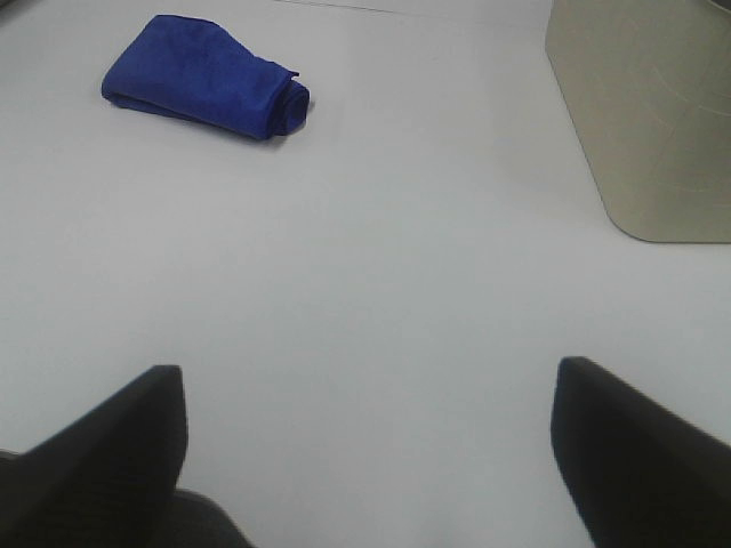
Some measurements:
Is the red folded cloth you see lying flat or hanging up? The folded cloth is actually blue, not red, and it is lying on the surface.
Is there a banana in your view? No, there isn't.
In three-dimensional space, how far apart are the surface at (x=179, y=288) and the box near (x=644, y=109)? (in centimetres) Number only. 32.7
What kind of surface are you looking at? It is a plain, smooth, white or pale grey surface, like a tabletop.
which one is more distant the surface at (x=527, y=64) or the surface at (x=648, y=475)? surface at (x=527, y=64)
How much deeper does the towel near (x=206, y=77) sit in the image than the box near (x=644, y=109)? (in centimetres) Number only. 12.6
